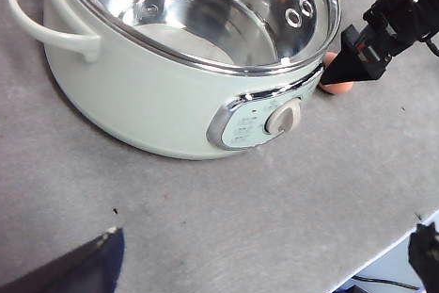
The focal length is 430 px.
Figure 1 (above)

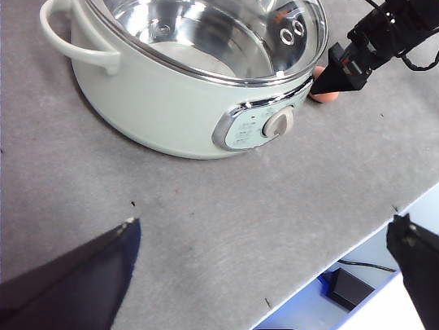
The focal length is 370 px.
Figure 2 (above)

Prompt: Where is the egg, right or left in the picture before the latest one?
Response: right

